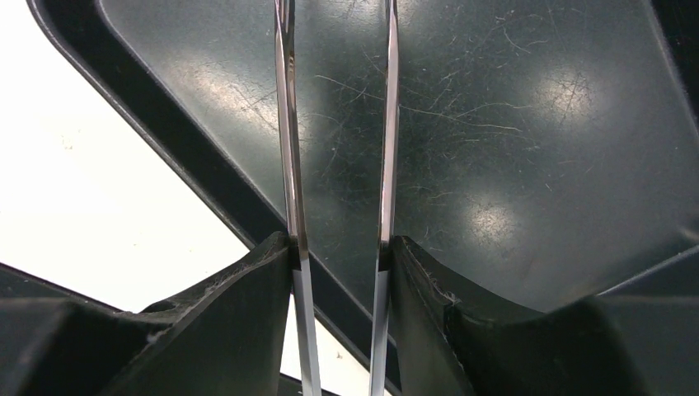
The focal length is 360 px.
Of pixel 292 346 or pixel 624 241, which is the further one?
pixel 292 346

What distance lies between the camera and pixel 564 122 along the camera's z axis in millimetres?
186

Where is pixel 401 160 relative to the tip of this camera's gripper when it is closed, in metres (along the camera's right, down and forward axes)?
(0.033, -0.039, 0.049)

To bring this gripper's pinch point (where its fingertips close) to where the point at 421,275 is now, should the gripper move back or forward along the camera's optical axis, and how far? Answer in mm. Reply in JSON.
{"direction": "back", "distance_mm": 54}

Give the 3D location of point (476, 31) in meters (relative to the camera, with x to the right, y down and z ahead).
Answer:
(0.062, -0.080, 0.171)

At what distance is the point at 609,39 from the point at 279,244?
0.594ft

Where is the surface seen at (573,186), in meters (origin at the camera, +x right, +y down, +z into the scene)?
(0.128, -0.006, 0.200)

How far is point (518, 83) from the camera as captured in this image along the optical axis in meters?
0.180

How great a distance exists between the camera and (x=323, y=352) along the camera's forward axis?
260 mm

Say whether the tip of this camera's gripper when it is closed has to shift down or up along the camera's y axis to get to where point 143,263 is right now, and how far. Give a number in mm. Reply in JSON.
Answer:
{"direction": "down", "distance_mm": 26}

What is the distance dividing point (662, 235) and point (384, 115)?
0.594 feet

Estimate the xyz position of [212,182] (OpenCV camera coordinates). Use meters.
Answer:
(-0.072, -0.008, 0.190)

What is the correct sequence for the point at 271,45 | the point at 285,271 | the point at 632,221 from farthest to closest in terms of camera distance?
the point at 632,221, the point at 271,45, the point at 285,271

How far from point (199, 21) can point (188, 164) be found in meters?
0.071

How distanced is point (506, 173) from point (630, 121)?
0.066 m

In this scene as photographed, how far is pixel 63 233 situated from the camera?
9.01 inches

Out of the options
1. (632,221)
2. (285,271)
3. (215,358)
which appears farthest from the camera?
(632,221)

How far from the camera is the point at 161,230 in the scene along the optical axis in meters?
0.225

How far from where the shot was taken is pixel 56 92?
0.630 ft

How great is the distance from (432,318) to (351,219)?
141 millimetres

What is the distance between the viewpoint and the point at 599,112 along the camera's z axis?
0.183 meters

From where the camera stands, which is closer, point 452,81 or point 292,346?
point 452,81

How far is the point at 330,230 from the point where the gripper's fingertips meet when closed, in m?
0.069

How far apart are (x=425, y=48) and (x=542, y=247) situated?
138 mm

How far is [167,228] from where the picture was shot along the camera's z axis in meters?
0.224

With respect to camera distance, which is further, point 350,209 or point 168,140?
point 350,209

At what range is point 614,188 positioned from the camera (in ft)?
0.654
